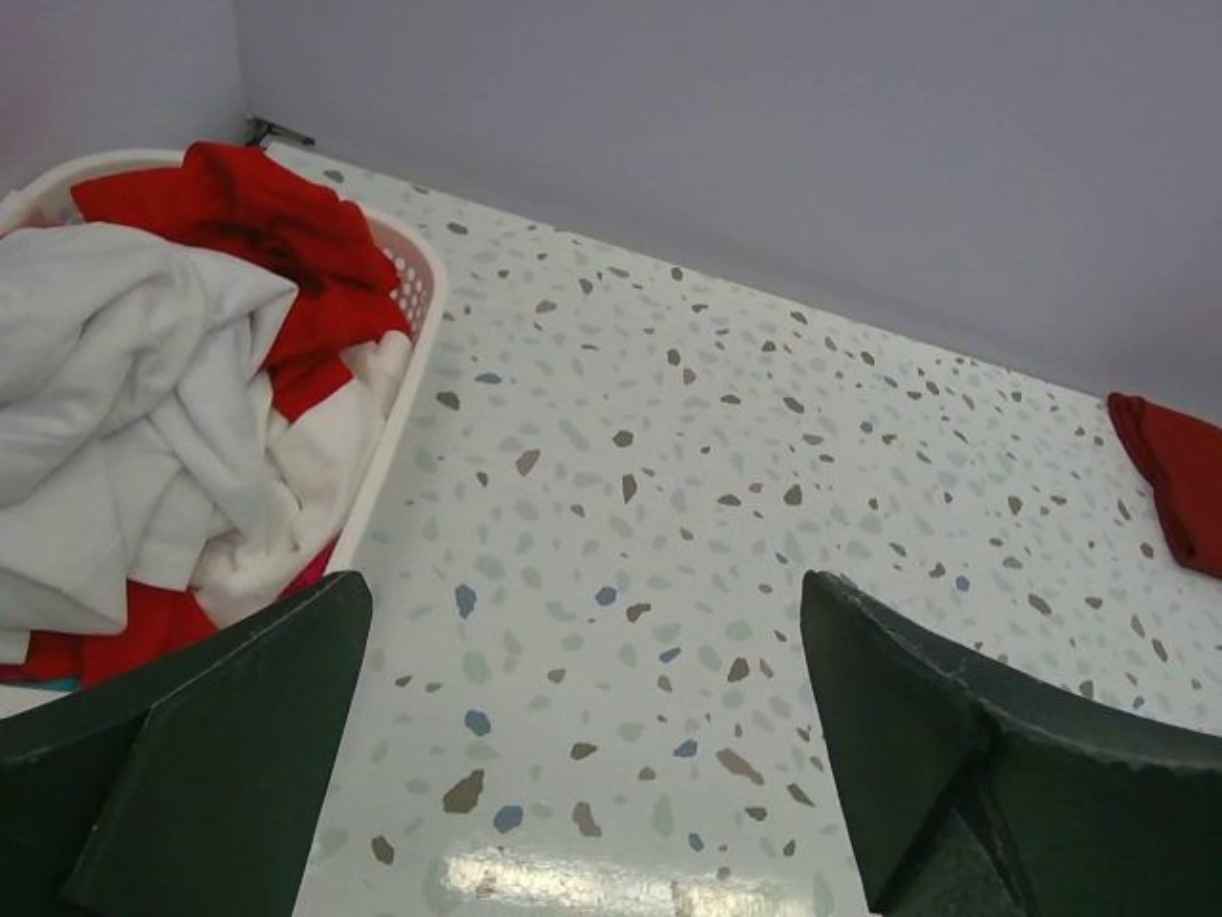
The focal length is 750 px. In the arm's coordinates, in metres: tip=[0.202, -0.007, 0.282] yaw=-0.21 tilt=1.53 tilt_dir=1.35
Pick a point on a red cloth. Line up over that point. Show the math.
Red cloth: at (231, 201)
Going straight down, the gripper lands at: (435, 868)
Gap right in the picture ≈ -0.167 m
Gap up in the picture ≈ 0.290 m
Picture right, in the arm's axes = (cos(yaw), sin(yaw)) = (cos(-0.21), sin(-0.21)) = (0.978, -0.208)
Picture up, in the arm's axes = (-sin(yaw), cos(yaw)) = (0.208, 0.978)
Move = gap right × picture right + gap up × picture up = -0.167 × (0.978, -0.208) + 0.290 × (0.208, 0.978) = (-0.103, 0.318) m
Target = tip + move = (0.202, -0.007) + (-0.103, 0.318) = (0.099, 0.311) m
Length of the move = √((-0.103)² + 0.318²) = 0.334 m
Lined up before the move (within 0.02 m)? 0.334 ≥ 0.02, so no
